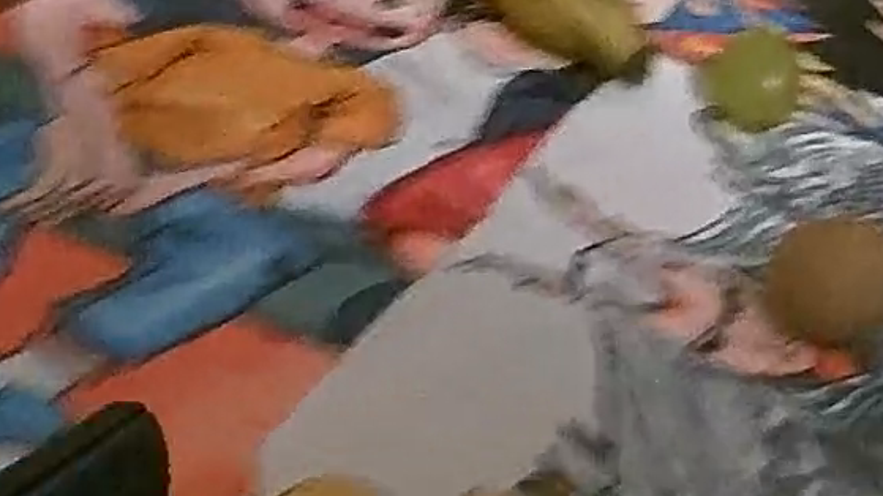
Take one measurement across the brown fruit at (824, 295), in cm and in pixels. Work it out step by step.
Real size ≈ 2.8 cm
Opposite edges: (803, 339), (863, 219)
Apparent size = sqrt((863 - 803)^2 + (339 - 219)^2) = 134 px
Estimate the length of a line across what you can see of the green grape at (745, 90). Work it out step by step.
Real size ≈ 2.8 cm
Opposite edges: (718, 113), (795, 49)
Apparent size = sqrt((795 - 718)^2 + (113 - 49)^2) = 100 px
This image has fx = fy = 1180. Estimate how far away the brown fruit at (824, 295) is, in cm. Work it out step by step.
Distance from the camera = focal length * real size / apparent size = 1180 * 2.8 / 134 = 24.7 cm
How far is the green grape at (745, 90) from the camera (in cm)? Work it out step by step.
Distance from the camera = focal length * real size / apparent size = 1180 * 2.8 / 100 = 33.0 cm
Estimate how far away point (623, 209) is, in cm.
27.2
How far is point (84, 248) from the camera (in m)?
0.22
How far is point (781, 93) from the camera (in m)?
0.32
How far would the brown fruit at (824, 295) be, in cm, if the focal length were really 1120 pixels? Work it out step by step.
Distance from the camera = focal length * real size / apparent size = 1120 * 2.8 / 134 = 23.4 cm
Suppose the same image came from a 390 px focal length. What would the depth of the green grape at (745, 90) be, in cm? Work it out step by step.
Distance from the camera = focal length * real size / apparent size = 390 * 2.8 / 100 = 10.9 cm
